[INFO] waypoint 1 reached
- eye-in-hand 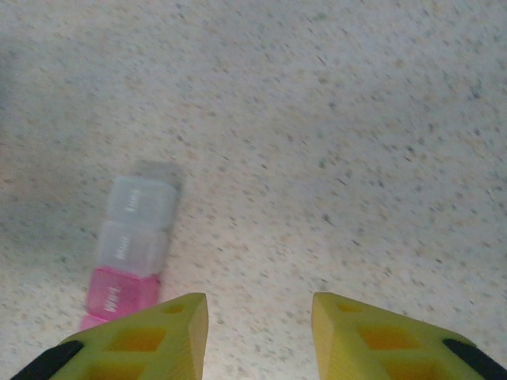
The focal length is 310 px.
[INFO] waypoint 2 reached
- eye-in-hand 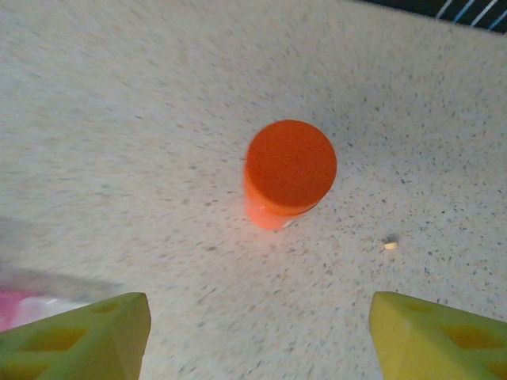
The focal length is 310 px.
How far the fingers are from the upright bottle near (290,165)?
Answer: 0.092 m in a straight line.
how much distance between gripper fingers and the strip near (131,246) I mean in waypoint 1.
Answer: approx 0.119 m
